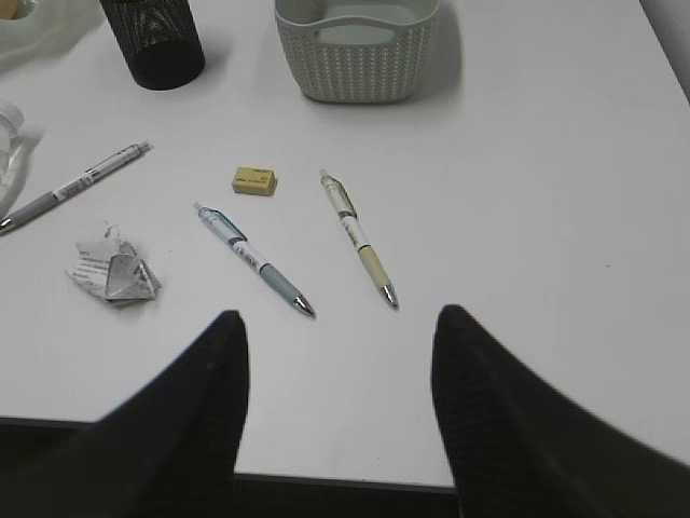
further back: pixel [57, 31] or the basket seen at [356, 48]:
pixel [57, 31]
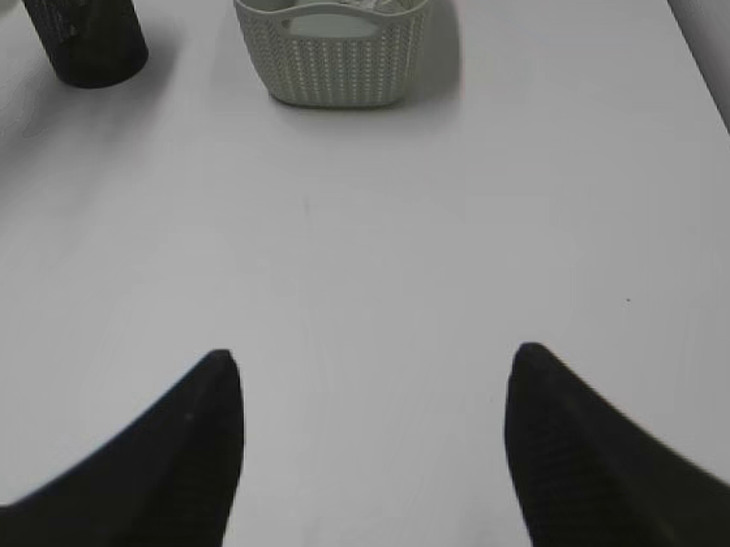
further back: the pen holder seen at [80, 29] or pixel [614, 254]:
the pen holder seen at [80, 29]
